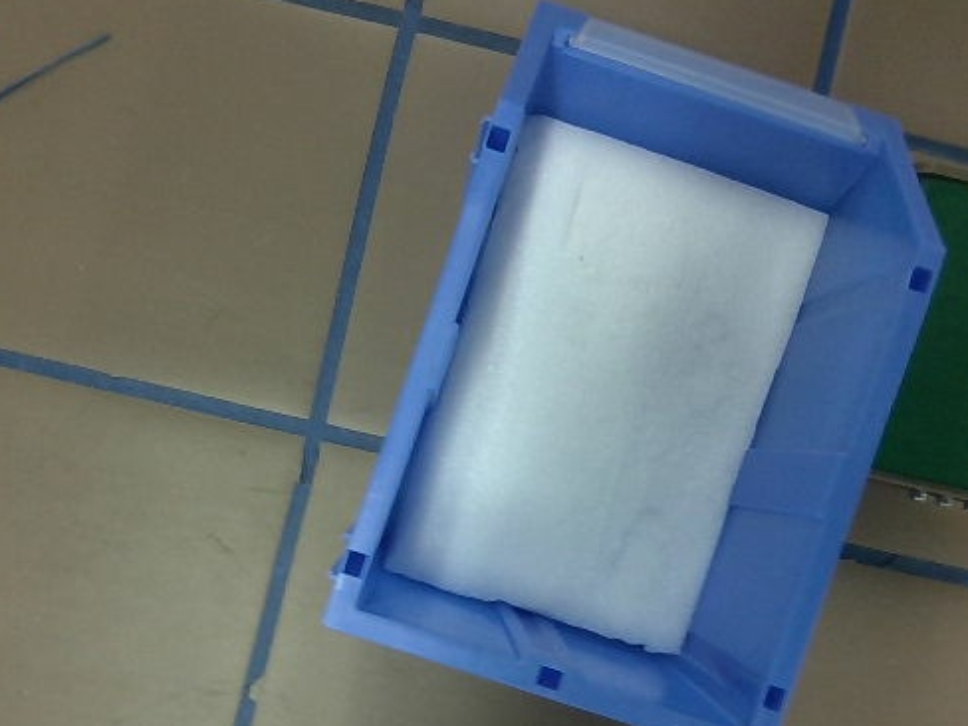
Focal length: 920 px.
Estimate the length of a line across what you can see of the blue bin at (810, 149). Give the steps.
True size ≈ 19.8 cm
Edge pixels: (431, 312), (871, 458)
Size in the image = √((871 − 431)² + (458 − 312)²) = 464 px
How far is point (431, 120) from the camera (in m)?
0.524
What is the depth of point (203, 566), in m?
0.526
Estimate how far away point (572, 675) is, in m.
0.392
